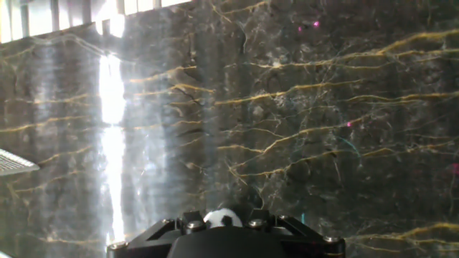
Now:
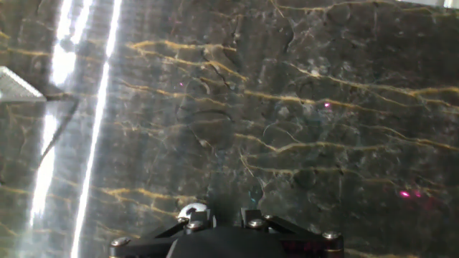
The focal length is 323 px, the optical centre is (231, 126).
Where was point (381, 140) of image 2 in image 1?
[364, 109]
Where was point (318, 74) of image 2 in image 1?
[279, 65]
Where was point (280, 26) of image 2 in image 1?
[230, 31]
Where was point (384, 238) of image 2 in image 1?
[402, 212]
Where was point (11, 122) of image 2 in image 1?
[14, 199]
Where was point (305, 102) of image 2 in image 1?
[275, 95]
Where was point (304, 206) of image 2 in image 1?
[307, 201]
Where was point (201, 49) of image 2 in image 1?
[164, 76]
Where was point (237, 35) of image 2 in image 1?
[193, 53]
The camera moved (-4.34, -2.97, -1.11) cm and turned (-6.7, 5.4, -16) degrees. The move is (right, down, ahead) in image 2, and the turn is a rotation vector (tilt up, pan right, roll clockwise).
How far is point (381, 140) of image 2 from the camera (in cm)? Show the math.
Same point in image 1: (364, 109)
Lens distortion: small
With the camera's turn undone = (364, 109) rotated by (6.7, -5.4, 16) degrees = (335, 105)
Disparity in x = 335 - 381 = -46 px
Pixels from centre = 335 - 231 = 104 px
Depth = (focal length × move right - pixels from centre × move ahead) / disparity = (323 × (-4.34) - 104 × (-1.11)) / (-46) = (-1401.82 - (-115.44)) / (-46) = -1286.38 / (-46) = 28.0 cm
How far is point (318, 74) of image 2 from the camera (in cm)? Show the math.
Same point in image 1: (279, 65)
Lens distortion: small
With the camera's turn undone = (279, 65) rotated by (6.7, -5.4, 16) degrees = (270, 38)
Disparity in x = 270 - 318 = -48 px
Pixels from centre = 270 - 231 = 39 px
Depth = (focal length × move right - pixels from centre × move ahead) / disparity = (323 × (-4.34) - 39 × (-1.11)) / (-48) = (-1401.82 - (-43.29)) / (-48) = -1358.53 / (-48) = 28.3 cm
